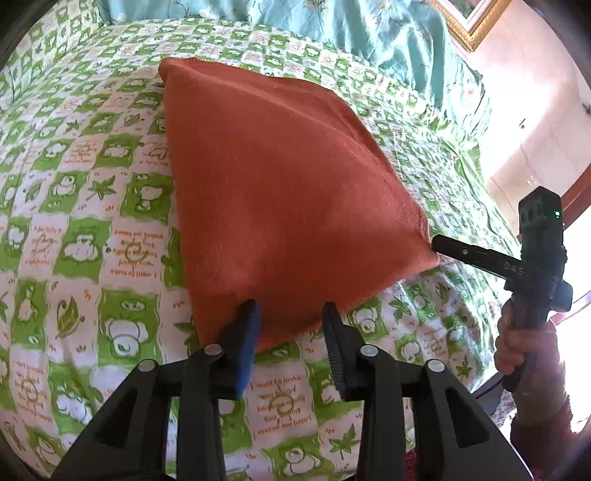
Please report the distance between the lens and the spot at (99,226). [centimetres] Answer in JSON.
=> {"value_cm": 11.1}
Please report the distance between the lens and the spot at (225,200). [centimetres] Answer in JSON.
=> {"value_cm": 12.2}
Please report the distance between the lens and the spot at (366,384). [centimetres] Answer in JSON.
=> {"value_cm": 6.5}
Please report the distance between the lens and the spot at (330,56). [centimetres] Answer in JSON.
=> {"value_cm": 37.7}
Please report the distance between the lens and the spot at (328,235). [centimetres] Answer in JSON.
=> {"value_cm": 15.2}
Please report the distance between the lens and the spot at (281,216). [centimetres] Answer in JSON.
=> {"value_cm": 13.8}
